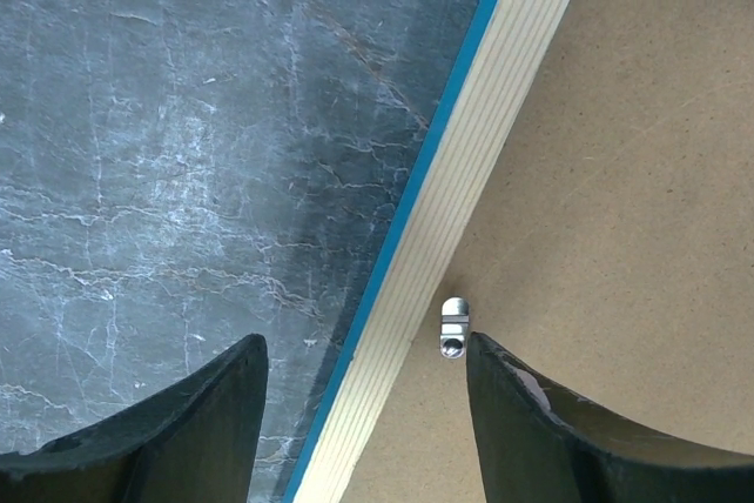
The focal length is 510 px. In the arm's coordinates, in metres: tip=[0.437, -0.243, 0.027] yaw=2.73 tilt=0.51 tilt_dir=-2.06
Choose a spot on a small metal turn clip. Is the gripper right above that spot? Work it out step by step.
Small metal turn clip: pixel (453, 328)
Going straight down, the gripper lands at: (364, 344)
Gap right in the image ≈ 0.027 m
Gap up in the image ≈ 0.004 m
Image right, in the arm's axes = (cos(yaw), sin(yaw)) = (cos(2.73), sin(2.73)) = (-0.916, 0.400)
Image up, in the arm's axes = (-sin(yaw), cos(yaw)) = (-0.400, -0.916)
Move = gap right · image right + gap up · image up = 0.027 · (-0.916, 0.400) + 0.004 · (-0.400, -0.916) = (-0.026, 0.007) m
New position = tip + move = (0.437, -0.243) + (-0.026, 0.007) = (0.411, -0.236) m
Length of the move = √((-0.026)² + 0.007²) = 0.027 m
Lined up (within 0.02 m)? 0.027 ≥ 0.02, so no
